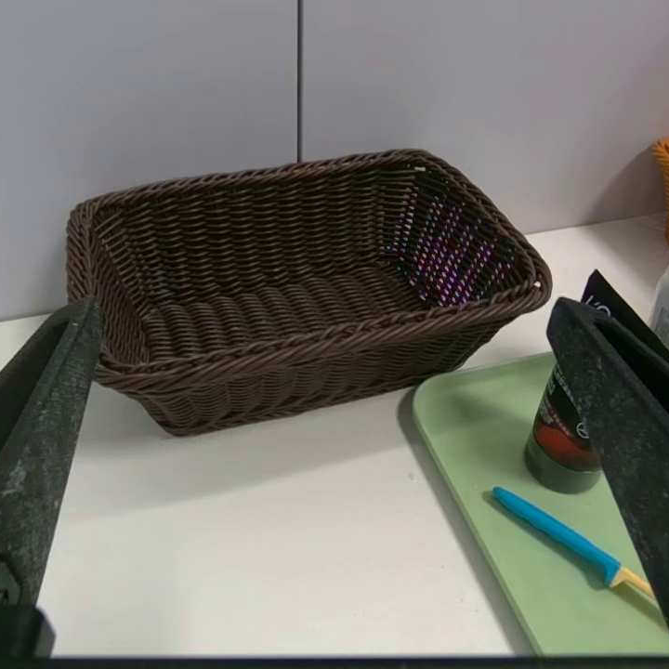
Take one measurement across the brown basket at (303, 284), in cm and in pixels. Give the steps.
Real span ~ 18.8 cm
Opposite edges: (286, 166), (331, 404)
Span in the image = sqrt((331 - 286)**2 + (404 - 166)**2) = 242 px
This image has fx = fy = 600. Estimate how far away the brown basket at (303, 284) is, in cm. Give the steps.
Depth = focal length * real span / span in the image = 600 * 18.8 / 242 = 46.6 cm
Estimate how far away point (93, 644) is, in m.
0.315
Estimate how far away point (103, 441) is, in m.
0.413
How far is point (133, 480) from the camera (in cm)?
38.9
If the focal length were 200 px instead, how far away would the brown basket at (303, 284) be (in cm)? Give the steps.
Depth = focal length * real span / span in the image = 200 * 18.8 / 242 = 15.5 cm
